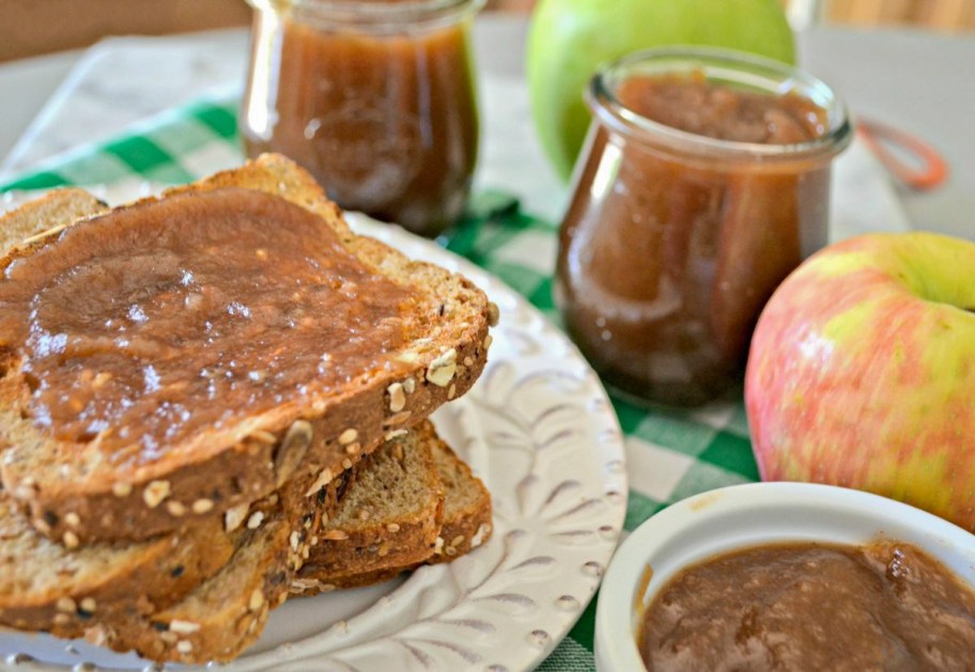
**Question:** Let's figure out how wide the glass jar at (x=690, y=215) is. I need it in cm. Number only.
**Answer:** 6.2

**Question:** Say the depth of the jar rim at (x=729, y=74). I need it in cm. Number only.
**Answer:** 42.4

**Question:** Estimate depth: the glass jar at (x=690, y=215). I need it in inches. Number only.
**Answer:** 14.9

